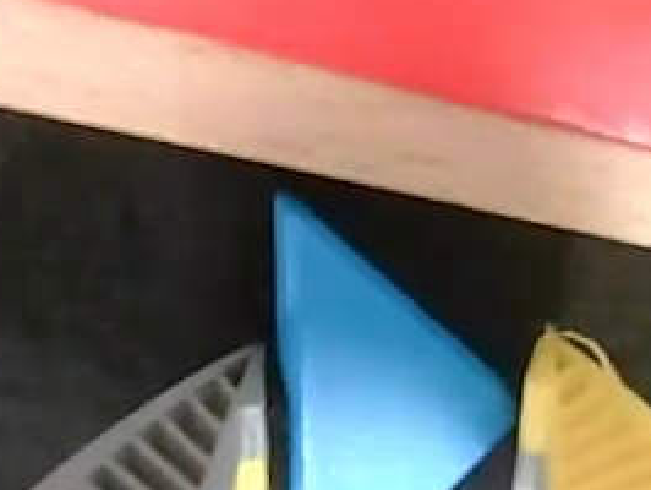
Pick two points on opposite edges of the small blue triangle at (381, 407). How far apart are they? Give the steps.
Actual span ≈ 2.4 cm
Edge pixels: (287, 412), (512, 401)
Apparent span = √((512 - 287)² + (412 - 401)²) = 225 px
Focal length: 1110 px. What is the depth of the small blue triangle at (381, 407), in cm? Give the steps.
Depth = focal length × actual span / apparent span = 1110 × 2.4 / 225 = 11.8 cm
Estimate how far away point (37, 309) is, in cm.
12.0
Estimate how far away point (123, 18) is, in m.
0.10
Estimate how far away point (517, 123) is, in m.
0.11
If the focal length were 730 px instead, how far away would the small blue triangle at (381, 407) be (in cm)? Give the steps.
Depth = focal length × actual span / apparent span = 730 × 2.4 / 225 = 7.8 cm
